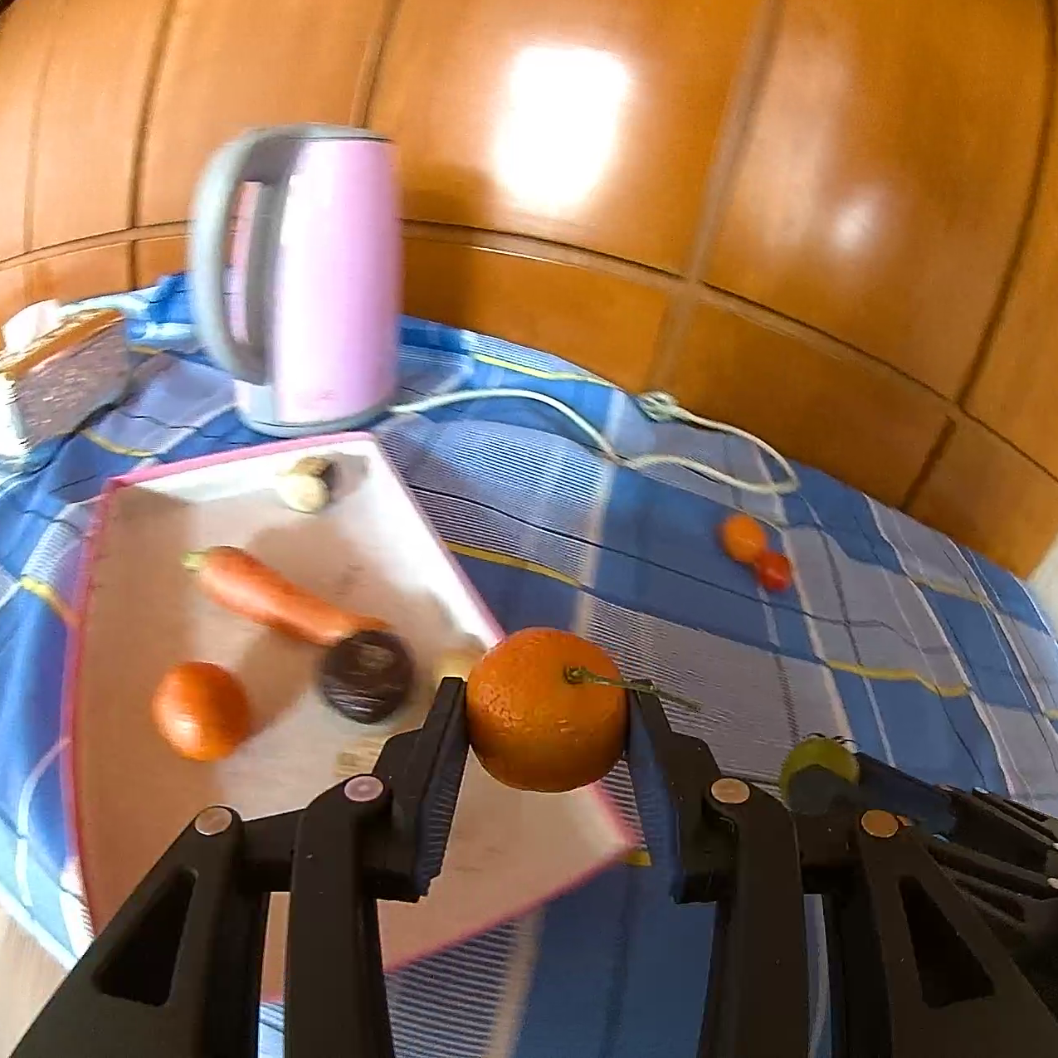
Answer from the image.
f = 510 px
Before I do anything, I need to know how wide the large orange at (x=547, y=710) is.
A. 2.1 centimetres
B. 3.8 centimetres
B.
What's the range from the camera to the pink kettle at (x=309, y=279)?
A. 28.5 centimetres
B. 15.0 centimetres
A.
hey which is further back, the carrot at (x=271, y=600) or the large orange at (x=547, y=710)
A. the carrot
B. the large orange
A.
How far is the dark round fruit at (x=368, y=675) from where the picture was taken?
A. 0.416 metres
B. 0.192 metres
B.
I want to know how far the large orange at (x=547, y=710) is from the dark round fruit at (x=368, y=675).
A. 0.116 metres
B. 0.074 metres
A.
